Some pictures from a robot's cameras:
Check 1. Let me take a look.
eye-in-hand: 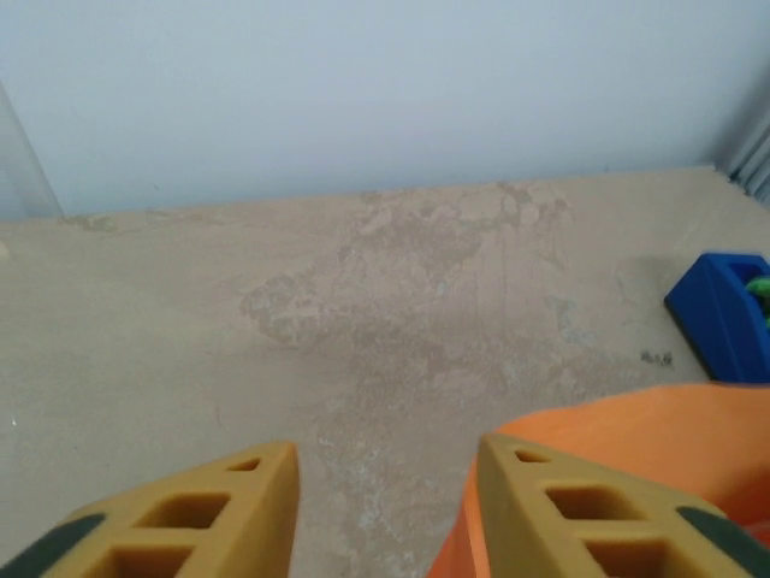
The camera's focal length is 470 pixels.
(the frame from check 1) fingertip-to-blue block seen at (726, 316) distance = 40.8 cm
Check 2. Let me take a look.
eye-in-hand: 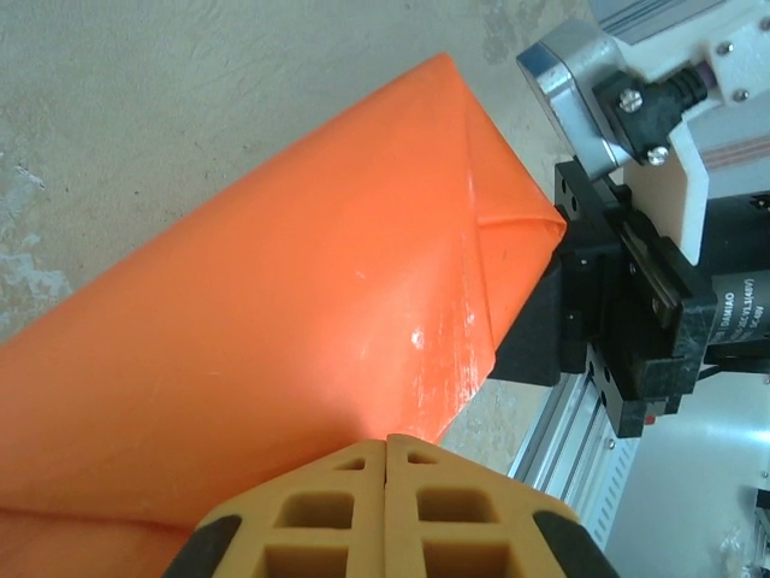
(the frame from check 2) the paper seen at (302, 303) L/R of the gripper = left
